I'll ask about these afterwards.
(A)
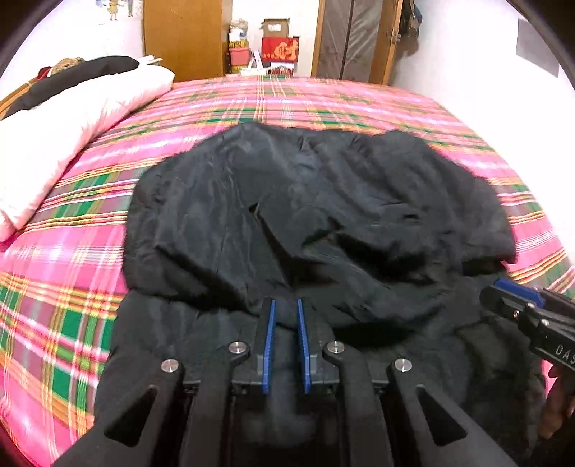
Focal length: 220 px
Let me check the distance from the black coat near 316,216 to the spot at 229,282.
6.9 cm.
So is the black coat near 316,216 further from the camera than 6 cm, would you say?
Yes.
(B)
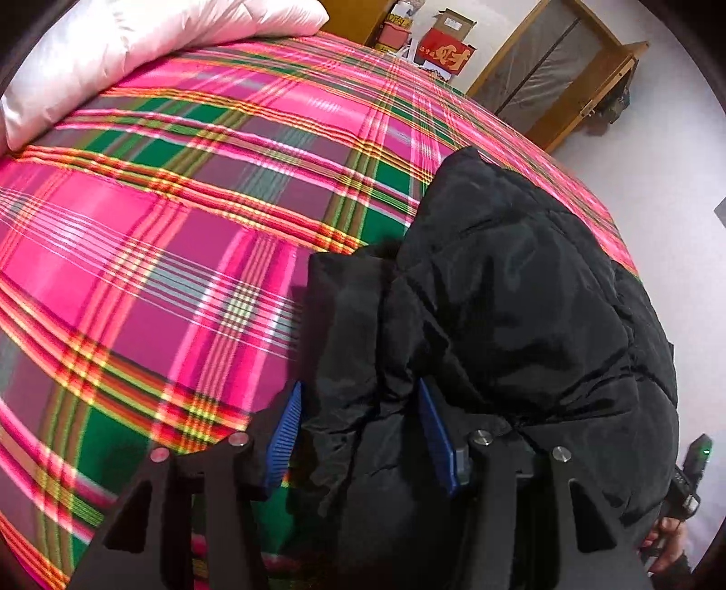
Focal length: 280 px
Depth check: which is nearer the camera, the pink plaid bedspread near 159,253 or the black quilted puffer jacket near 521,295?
The black quilted puffer jacket.
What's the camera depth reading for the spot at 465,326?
10.3 cm.
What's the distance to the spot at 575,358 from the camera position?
8.5 cm.
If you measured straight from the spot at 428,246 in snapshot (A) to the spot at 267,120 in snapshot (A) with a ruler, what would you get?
44.3 cm.
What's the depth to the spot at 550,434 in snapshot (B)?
10.2 cm.
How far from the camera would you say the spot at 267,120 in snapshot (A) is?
43.9 cm.
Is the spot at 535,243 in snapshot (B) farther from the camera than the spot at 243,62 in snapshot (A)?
No.
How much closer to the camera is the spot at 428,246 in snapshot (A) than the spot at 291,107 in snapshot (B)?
10.8 cm.
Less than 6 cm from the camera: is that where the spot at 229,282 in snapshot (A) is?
No.
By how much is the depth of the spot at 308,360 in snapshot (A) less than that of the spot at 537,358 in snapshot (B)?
2.3 cm.
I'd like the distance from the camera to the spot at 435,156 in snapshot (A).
19.2 cm.
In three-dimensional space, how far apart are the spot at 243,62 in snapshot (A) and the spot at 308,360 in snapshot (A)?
248.0 cm.
